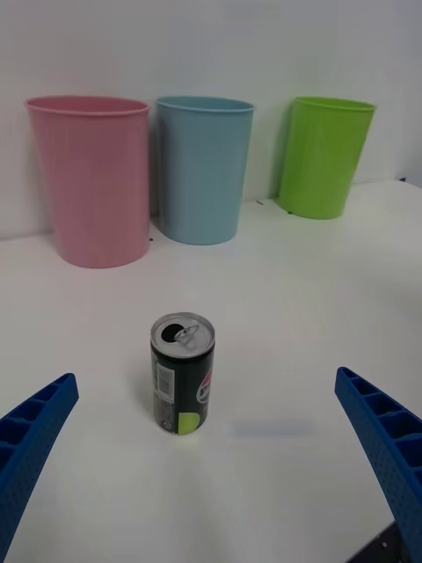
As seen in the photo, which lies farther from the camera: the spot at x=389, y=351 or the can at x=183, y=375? The spot at x=389, y=351
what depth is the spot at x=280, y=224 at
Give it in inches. 28.2 in
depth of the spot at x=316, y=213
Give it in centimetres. 74.6 cm
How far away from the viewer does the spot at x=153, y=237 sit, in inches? 25.1 in
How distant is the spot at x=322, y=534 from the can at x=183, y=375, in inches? 6.1 in
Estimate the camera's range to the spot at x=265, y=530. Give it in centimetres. 25.4 cm
